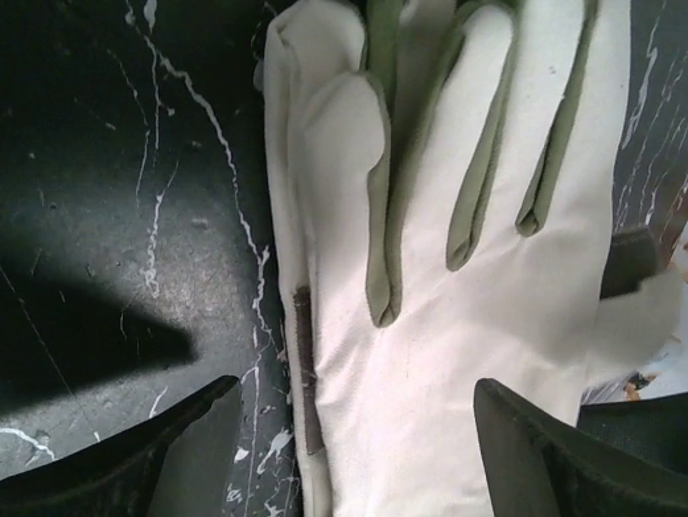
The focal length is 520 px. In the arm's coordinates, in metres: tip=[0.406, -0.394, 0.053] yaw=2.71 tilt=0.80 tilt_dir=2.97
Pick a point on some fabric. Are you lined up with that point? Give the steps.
Fabric: at (444, 250)
Going straight down, the gripper lands at: (314, 355)
Gap right in the picture ≈ 0.054 m
Gap up in the picture ≈ 0.016 m
Picture right, in the arm's axes = (cos(yaw), sin(yaw)) = (cos(2.71), sin(2.71)) = (-0.908, 0.418)
Picture up, in the arm's axes = (-sin(yaw), cos(yaw)) = (-0.418, -0.908)
Move = gap right * picture right + gap up * picture up = 0.054 * (-0.908, 0.418) + 0.016 * (-0.418, -0.908) = (-0.056, 0.008) m
Target = tip + move = (0.406, -0.394) + (-0.056, 0.008) = (0.350, -0.386) m
Length of the move = sqrt((-0.056)^2 + 0.008^2) = 0.057 m
Lined up (within 0.02 m)? 0.057 >= 0.02, so no
